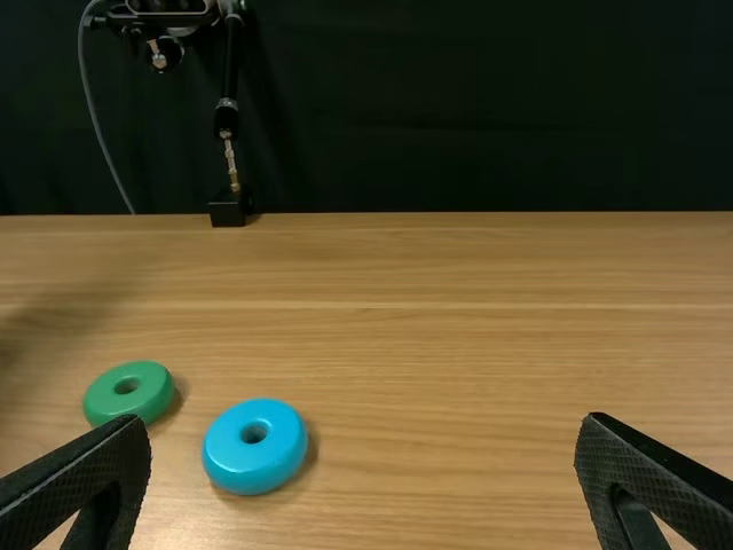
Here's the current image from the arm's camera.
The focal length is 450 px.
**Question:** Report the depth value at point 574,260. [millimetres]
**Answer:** about 482 millimetres

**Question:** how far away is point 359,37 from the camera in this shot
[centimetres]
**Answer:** about 60.4 centimetres

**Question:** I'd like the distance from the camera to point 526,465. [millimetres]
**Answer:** about 266 millimetres

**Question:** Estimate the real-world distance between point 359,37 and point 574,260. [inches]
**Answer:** about 16.1 inches

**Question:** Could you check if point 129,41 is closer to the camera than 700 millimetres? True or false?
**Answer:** true

